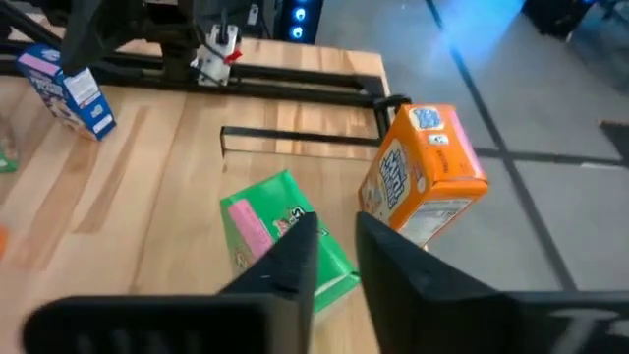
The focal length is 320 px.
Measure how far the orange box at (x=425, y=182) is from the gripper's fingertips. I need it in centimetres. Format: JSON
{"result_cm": 10.7}

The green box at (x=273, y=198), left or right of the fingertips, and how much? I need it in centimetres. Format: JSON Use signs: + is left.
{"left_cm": 3.1}

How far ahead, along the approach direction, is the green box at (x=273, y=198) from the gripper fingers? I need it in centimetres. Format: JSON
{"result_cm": 5.5}

